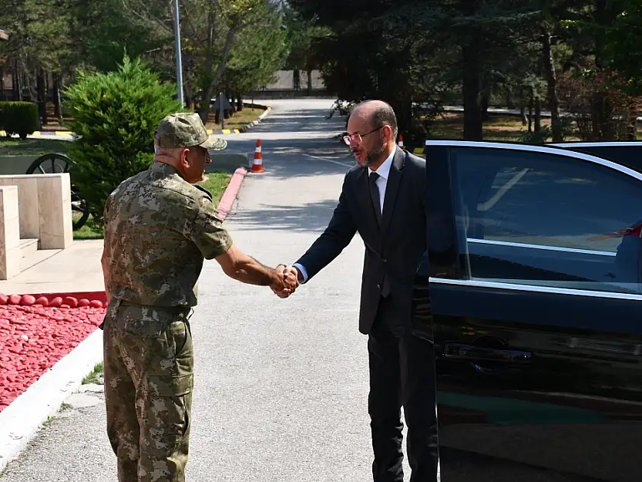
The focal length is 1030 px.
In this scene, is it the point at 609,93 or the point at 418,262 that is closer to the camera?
the point at 418,262

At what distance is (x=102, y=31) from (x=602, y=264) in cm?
5992

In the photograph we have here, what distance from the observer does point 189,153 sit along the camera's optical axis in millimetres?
4240

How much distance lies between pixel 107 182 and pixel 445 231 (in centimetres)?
1111

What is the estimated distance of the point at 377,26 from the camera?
32.1 meters

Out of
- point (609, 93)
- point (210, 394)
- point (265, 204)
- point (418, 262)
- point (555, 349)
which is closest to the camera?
point (555, 349)

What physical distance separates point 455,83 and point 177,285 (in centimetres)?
3315

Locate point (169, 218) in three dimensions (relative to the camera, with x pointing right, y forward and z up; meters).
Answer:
(-0.60, 4.09, 0.09)

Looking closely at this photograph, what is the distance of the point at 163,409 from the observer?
13.4 ft

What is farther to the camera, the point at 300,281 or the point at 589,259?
the point at 300,281

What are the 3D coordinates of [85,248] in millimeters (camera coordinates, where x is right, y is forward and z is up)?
(-3077, 13436, -101)

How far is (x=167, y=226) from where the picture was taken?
13.4 ft

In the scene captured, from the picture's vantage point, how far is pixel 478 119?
34.7m

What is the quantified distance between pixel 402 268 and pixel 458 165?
0.72 m

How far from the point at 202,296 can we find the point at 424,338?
6.31 meters

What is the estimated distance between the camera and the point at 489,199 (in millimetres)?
3943

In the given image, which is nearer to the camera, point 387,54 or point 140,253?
point 140,253

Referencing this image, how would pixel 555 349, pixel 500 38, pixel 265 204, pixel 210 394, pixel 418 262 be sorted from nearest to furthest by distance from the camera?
pixel 555 349, pixel 418 262, pixel 210 394, pixel 265 204, pixel 500 38

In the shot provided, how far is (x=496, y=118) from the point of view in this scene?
65.2 metres

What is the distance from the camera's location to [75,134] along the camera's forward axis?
15.0 metres

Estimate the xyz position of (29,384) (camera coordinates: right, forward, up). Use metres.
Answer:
(-1.96, 6.91, -0.97)

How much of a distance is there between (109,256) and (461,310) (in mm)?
1490

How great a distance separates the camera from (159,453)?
4106mm
